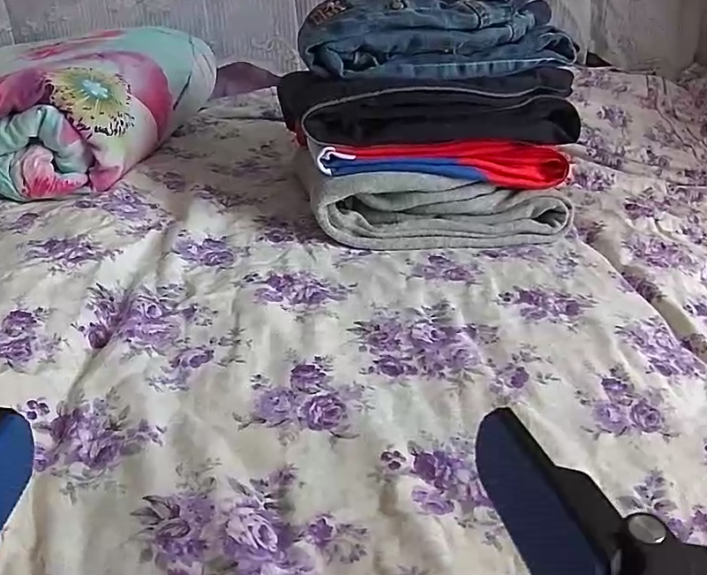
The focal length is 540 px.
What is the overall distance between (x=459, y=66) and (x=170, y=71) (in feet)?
1.182

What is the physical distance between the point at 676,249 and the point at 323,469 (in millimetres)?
406

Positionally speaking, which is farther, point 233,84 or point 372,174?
point 233,84

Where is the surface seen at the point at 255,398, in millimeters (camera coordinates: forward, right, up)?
(244, -44, -51)

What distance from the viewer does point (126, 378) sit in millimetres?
242

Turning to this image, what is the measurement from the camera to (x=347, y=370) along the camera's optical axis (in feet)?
0.888

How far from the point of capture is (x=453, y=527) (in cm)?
18.5

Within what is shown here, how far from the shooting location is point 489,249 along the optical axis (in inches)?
16.57

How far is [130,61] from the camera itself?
20.33 inches

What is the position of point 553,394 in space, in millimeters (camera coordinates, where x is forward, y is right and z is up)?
(258, 103, -53)

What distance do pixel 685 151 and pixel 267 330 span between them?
2.348ft

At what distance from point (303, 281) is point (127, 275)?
4.42 inches

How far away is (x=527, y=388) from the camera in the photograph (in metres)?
0.263

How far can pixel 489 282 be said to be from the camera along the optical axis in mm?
358

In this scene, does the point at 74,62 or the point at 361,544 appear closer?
the point at 361,544

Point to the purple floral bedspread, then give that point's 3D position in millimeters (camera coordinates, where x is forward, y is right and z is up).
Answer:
[223, 320], at (296, -72, -18)

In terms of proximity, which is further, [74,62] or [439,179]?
[74,62]

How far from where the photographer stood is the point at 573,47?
40.6 cm
